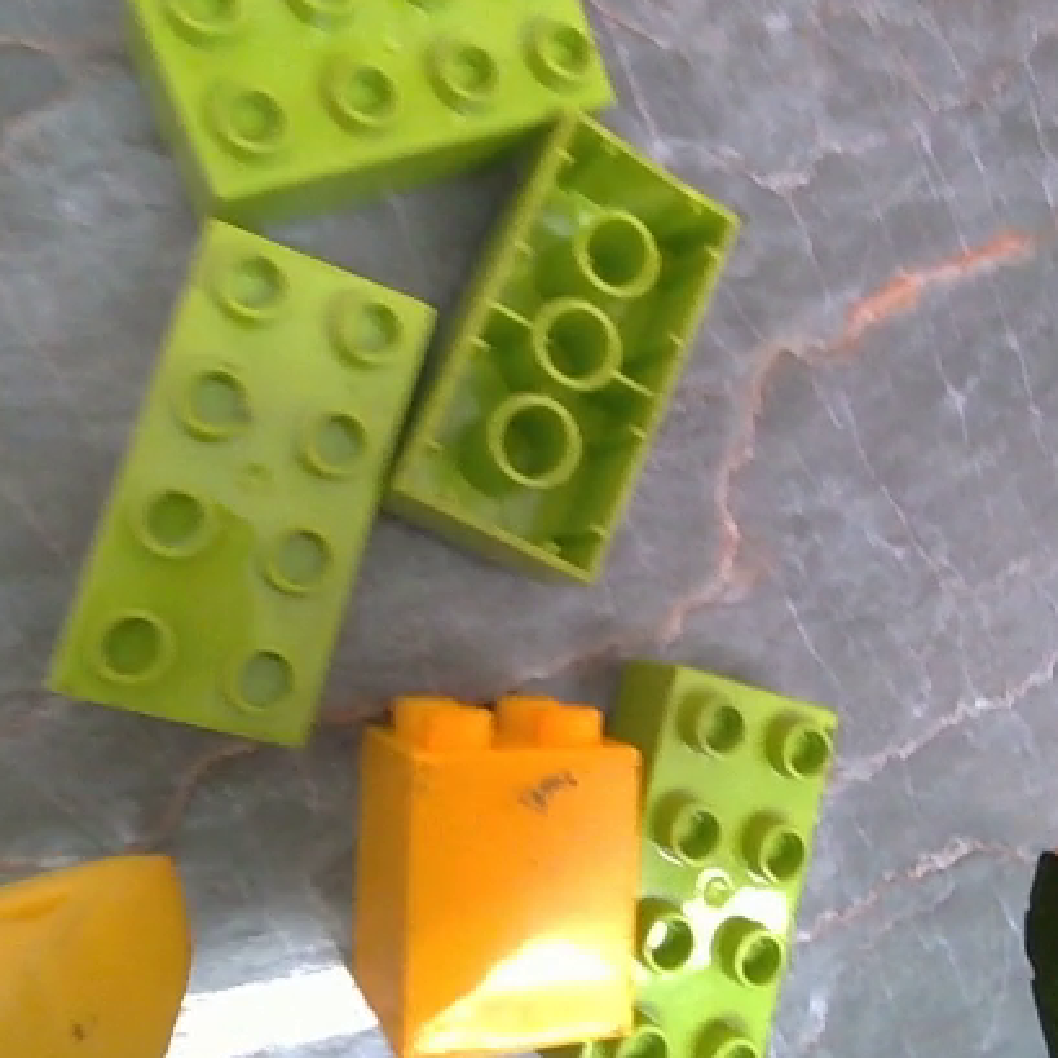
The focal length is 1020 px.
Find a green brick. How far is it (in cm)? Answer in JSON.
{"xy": [735, 756], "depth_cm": 15.9}
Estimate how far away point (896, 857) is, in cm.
19.3
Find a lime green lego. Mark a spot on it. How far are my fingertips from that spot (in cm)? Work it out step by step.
Where the fingertips would meet: at (600, 904), depth ≈ 9.4 cm
Lime green lego: at (247, 492), depth ≈ 13.2 cm
Forward = object depth - fingertip depth = 13.2 - 9.4 = 3.8 cm
Right of the fingertips ≈ -4.5 cm
Down from the fingertips ≈ -3.9 cm
Straight-line distance = √(forward² + right² + down²) = √(3.8² + (-4.5)² + (-3.9)²) = 7.1 cm
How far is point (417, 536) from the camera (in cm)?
16.0
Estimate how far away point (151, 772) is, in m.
0.14
